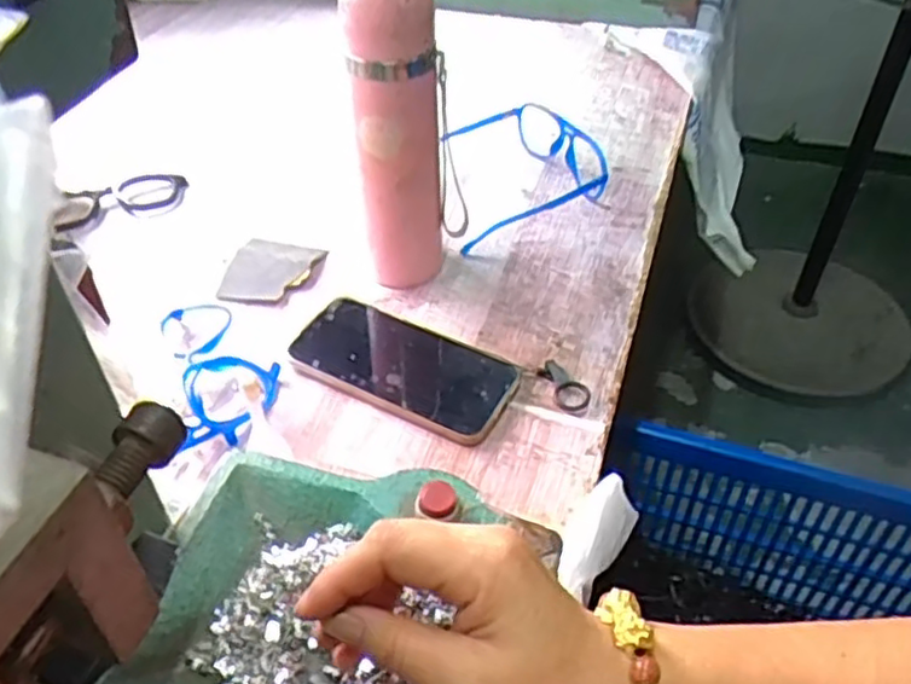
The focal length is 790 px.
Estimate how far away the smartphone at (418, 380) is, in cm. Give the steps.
Edges: (304, 327), (503, 412)
Physical span across the view ≈ 15.5 cm
Span in the image = √((503 − 304)² + (412 − 327)²) = 216 px
Depth = focal length × physical span / span in the image = 790 × 15.5 / 216 = 56.7 cm
